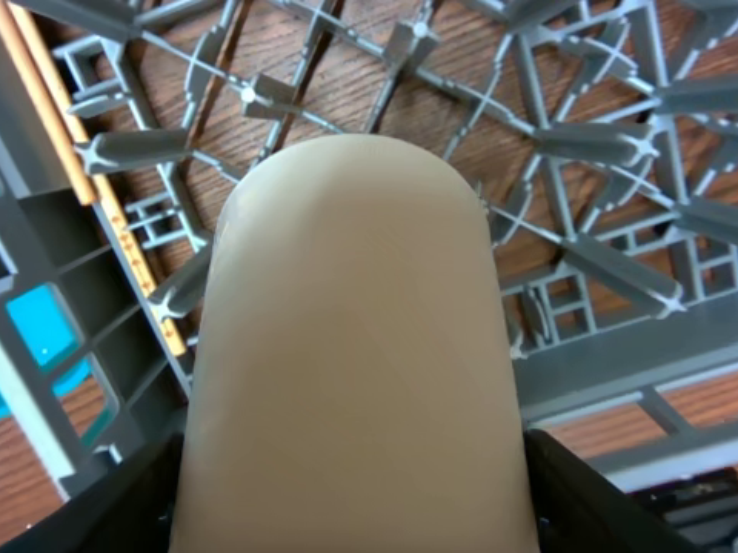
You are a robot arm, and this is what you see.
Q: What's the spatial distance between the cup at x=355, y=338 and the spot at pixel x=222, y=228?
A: 4.3 cm.
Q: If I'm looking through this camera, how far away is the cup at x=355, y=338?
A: 8.0 cm.
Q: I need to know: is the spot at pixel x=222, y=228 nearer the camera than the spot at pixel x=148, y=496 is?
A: No.
